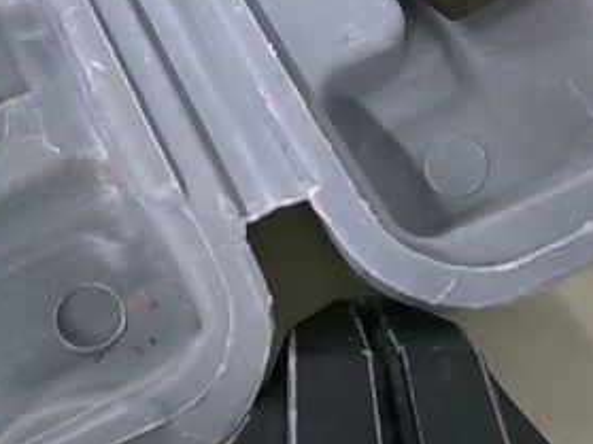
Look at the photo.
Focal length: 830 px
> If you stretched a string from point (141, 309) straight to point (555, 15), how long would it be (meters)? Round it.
~0.06 meters
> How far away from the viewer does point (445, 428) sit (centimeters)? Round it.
~7 centimeters
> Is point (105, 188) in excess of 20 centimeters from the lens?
no
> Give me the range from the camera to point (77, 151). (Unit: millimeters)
~90 millimeters
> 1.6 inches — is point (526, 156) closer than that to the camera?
no
